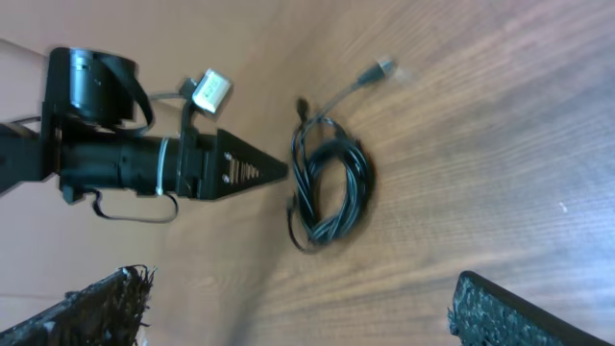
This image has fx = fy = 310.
Query: What's the camera depth reading for the spot at (126, 183)?
A: 14.8 cm
B: 55.3 cm
C: 28.6 cm
Result: C
Query: Which object, the spot at (96, 150) or the spot at (87, 261), has more distance to the camera?
A: the spot at (96, 150)
B: the spot at (87, 261)
Result: B
Query: how far away is the spot at (492, 177) from the camera in this shot
A: 5.0 cm
B: 43.8 cm
C: 21.2 cm
D: 10.2 cm
Result: C
Query: Farther one, the spot at (412, 196) or the spot at (337, 227)?
A: the spot at (337, 227)
B: the spot at (412, 196)
Result: A
Query: Estimate how far from the lens the spot at (444, 292) is.
A: 87.0 cm
B: 21.8 cm
C: 173.8 cm
D: 43.6 cm
Result: B
Query: What is the true 3D distance from the spot at (96, 150) to the spot at (492, 177)?
A: 58.6 cm
B: 32.5 cm
Result: B
